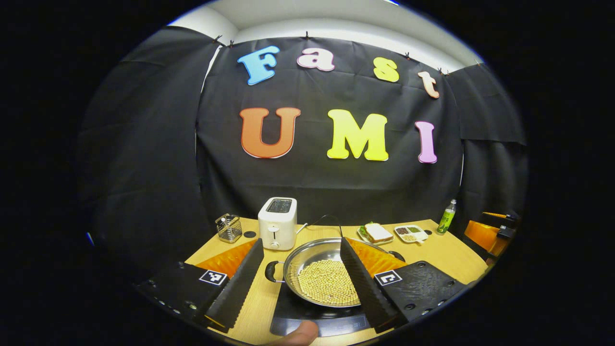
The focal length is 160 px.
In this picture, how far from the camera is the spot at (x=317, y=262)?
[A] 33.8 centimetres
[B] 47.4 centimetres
[A]

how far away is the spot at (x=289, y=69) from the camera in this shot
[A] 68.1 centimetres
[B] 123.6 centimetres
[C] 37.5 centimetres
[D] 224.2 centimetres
[A]

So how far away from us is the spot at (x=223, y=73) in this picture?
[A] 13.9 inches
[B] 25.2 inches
[B]

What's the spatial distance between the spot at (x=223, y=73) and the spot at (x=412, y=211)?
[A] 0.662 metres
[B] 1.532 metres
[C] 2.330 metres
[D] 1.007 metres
[B]

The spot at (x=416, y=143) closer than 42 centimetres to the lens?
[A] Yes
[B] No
[B]

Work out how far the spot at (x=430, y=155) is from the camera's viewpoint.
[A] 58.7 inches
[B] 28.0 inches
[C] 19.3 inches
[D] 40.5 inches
[B]

